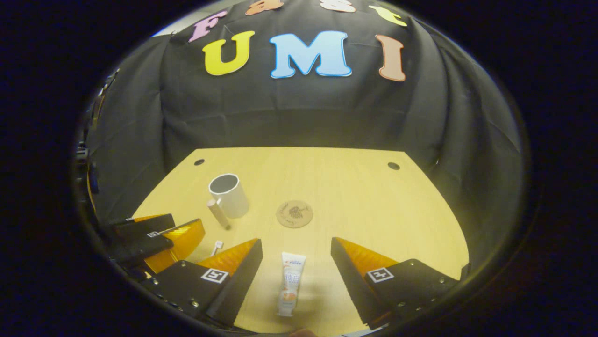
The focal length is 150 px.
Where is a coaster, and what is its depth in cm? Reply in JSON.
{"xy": [295, 212], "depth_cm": 34.3}
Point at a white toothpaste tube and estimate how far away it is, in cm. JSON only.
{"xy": [293, 261], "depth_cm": 21.6}
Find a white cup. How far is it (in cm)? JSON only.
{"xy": [227, 193], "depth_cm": 27.5}
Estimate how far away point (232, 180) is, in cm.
33.0
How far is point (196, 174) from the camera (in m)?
0.490
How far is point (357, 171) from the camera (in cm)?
49.6
